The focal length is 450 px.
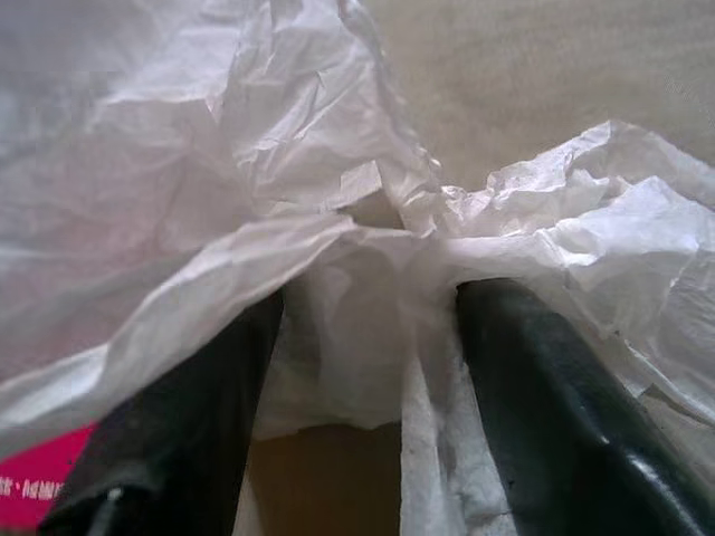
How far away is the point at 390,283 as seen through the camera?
0.296ft

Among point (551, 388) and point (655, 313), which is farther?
point (655, 313)

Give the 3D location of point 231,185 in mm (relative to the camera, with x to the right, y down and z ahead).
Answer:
(-27, -17, 99)

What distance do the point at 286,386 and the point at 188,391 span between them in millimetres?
36

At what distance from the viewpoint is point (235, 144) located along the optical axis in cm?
9.9

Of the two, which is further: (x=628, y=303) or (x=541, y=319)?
(x=628, y=303)

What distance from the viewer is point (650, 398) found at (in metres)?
0.096

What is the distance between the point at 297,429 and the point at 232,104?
72mm

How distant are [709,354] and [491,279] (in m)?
0.047

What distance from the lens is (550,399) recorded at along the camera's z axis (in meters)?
0.060

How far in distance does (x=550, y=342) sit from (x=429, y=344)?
1.13 inches

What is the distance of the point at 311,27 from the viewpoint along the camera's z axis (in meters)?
0.103

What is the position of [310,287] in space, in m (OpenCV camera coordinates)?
(-0.009, 0.005, 0.090)

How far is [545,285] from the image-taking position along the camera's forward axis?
9.2 cm

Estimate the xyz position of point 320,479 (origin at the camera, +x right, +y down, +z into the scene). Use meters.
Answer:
(-0.007, 0.042, 0.086)

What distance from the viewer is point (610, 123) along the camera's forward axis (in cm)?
10.4

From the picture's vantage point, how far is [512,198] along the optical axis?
0.334 ft

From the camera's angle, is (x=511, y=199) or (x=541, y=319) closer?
(x=541, y=319)

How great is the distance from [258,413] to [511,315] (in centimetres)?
5.5

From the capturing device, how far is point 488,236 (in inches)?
3.86
